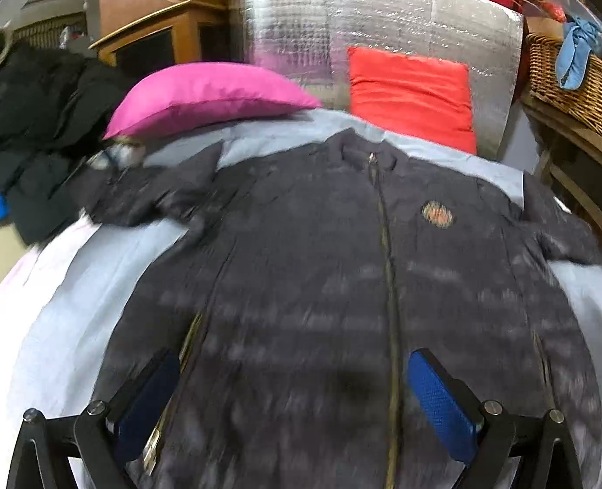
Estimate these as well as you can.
Is it more than 500 millimeters from the camera to point (451,205)? Answer yes or no. No
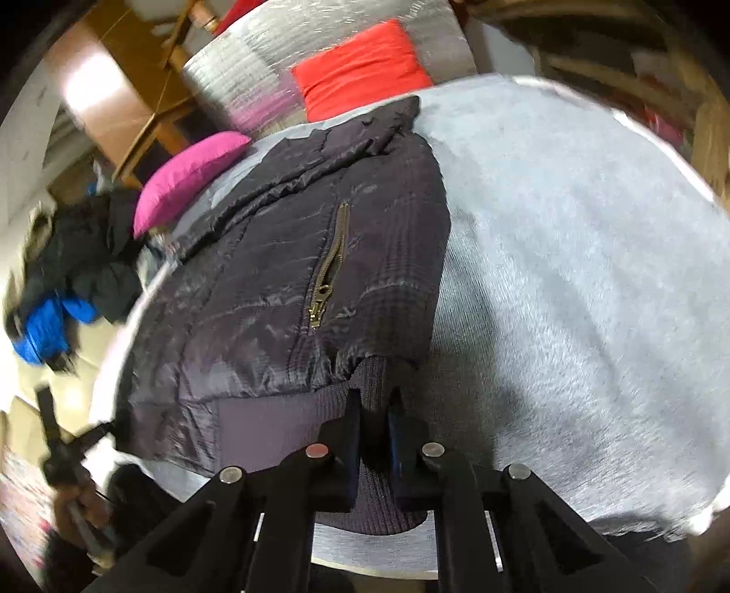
Is it more than 68 millimeters from the camera to point (260,367)? Answer yes or no. Yes
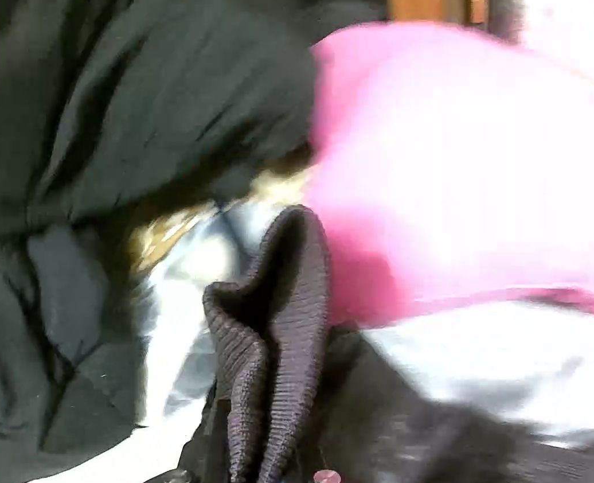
Is it more than 92 millimeters from the camera to point (405,220)? Answer yes or no. Yes
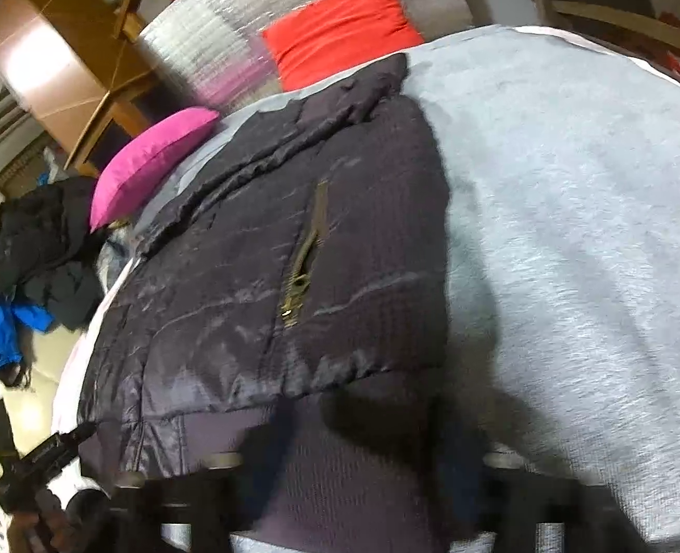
Is it more than 200 millimeters from the camera to point (616,317)? Answer yes or no. No
